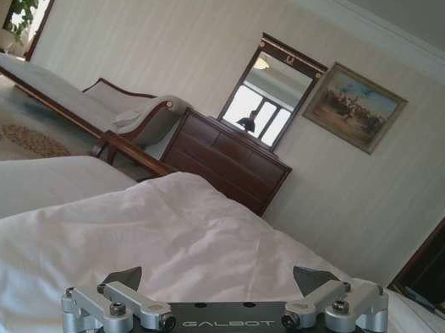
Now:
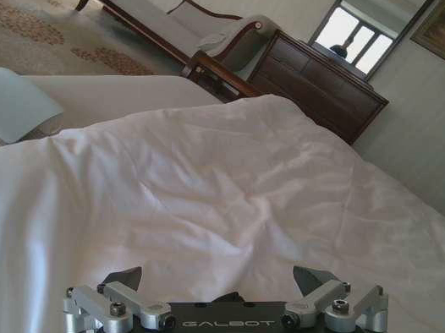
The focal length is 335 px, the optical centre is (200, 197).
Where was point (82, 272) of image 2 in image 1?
out of view
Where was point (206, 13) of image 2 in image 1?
[121, 91]
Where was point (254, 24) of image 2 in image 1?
[165, 103]
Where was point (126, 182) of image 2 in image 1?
out of view
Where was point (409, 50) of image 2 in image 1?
[302, 124]
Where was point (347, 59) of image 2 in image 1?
[254, 131]
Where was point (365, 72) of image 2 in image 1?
[270, 142]
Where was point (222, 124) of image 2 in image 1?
[116, 216]
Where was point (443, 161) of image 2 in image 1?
[345, 217]
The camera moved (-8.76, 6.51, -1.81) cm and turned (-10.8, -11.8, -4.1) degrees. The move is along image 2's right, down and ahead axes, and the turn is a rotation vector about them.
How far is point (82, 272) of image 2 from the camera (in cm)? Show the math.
Match in image 1: out of view, so can't triangulate
Estimated depth ≈ 34.3 cm
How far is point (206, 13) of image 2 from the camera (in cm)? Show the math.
Match in image 1: (121, 91)
Lens distortion: small
Without the rotation = (121, 91) rotated by (10.8, 11.8, 4.1) degrees = (199, 17)
Parallax in x = 199 − 206 = -7 px, too small to triangulate
Estimated depth ≈ 350.4 cm
